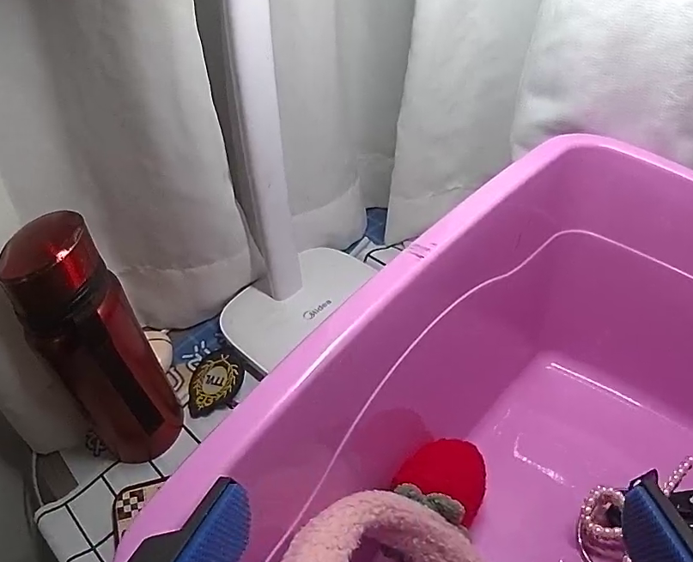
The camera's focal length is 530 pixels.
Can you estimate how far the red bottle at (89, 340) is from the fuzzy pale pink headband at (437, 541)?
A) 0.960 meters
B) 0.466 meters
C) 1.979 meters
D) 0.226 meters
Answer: D
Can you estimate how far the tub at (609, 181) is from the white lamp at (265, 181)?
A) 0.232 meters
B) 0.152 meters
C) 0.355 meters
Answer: A
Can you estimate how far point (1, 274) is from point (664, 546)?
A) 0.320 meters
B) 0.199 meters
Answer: A
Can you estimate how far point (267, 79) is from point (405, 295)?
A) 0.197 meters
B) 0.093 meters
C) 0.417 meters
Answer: A
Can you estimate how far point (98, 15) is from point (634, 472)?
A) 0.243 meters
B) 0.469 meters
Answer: B
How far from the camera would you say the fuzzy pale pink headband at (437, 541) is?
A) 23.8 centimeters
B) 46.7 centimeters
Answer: A
